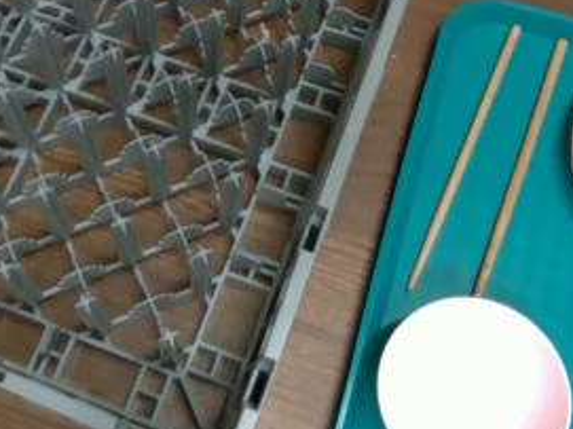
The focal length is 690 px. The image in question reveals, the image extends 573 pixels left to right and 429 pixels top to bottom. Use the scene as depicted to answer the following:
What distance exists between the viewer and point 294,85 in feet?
1.78

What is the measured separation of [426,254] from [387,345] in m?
0.10

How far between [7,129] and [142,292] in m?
0.16

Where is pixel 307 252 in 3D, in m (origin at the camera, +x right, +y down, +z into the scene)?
(0.011, 0.022, 0.399)

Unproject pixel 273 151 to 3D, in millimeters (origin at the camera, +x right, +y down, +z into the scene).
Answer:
(-11, -46, 512)

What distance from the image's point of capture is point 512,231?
20.85 inches

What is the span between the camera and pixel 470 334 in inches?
18.75

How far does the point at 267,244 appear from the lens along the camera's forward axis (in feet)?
1.62

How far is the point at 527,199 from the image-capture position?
1.772 feet

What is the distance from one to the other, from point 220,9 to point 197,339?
26.9 cm

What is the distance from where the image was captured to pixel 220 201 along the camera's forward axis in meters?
0.48

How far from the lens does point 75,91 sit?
1.670 ft

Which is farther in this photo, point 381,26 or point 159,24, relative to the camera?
point 159,24

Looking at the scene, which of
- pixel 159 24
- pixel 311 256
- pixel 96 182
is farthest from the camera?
pixel 159 24

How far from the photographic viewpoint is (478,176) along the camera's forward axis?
1.776 ft

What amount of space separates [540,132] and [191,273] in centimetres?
29.2

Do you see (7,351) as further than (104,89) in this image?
No

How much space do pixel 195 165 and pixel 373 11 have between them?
0.19m

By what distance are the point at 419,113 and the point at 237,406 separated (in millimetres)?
267

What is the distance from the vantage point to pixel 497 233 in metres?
0.53

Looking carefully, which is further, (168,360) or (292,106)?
(292,106)

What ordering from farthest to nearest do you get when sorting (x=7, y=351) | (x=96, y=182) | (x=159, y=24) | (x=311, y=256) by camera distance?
(x=159, y=24) → (x=96, y=182) → (x=7, y=351) → (x=311, y=256)

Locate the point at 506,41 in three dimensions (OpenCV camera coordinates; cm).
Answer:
(17.3, -13.8, 58.5)
